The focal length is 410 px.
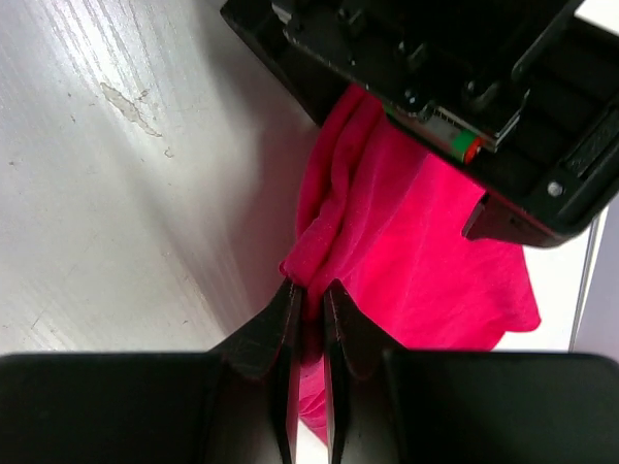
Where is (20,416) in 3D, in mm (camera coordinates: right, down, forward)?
(-22, 14, 31)

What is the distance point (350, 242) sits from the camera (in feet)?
0.48

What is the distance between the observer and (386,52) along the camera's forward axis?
0.352 ft

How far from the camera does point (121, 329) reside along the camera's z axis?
0.19 metres

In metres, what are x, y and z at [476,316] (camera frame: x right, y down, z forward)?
(0.129, 0.065, 0.313)

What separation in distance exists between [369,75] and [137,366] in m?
0.10

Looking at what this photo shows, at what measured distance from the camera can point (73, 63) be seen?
14.5 cm

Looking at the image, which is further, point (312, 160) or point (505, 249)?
point (505, 249)

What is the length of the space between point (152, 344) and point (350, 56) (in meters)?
0.17

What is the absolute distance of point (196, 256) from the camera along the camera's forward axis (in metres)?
0.20

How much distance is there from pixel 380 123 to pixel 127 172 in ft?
0.35

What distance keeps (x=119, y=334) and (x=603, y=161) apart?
200mm

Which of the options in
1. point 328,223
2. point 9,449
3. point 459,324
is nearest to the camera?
point 9,449

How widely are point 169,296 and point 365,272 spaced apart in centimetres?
10.5

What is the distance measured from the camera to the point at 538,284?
0.43 meters

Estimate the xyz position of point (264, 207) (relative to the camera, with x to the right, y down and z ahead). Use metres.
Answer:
(-0.023, -0.013, 0.212)

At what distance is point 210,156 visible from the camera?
186 mm

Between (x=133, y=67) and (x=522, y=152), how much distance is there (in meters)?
0.14

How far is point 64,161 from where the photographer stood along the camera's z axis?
15.5 cm

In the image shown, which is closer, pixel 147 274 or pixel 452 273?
pixel 147 274

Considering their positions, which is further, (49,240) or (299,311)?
(49,240)

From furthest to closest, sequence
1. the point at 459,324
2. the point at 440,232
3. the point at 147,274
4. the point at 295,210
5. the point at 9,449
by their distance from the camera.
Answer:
the point at 459,324 > the point at 440,232 > the point at 295,210 > the point at 147,274 > the point at 9,449

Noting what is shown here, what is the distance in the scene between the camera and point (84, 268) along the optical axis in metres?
0.17
